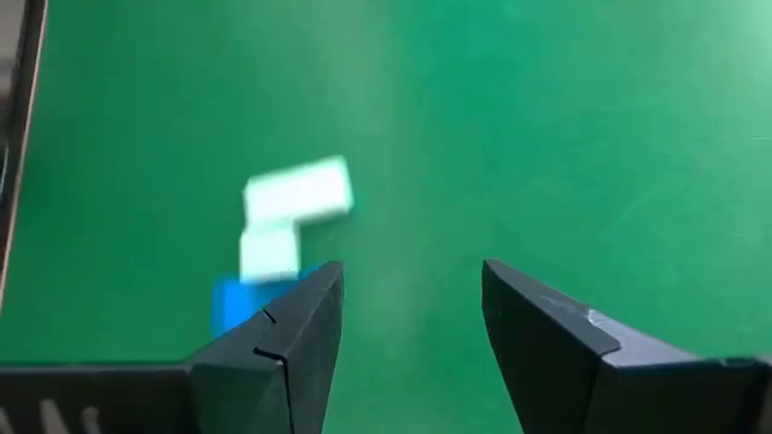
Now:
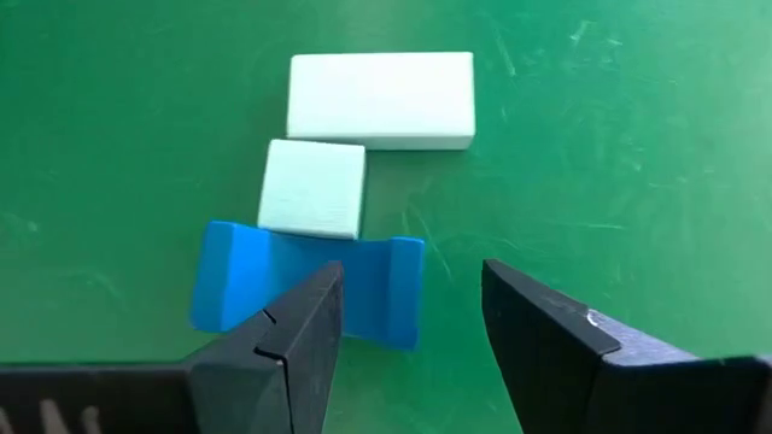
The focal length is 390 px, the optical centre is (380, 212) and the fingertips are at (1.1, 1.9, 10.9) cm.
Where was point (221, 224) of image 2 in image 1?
[218, 281]
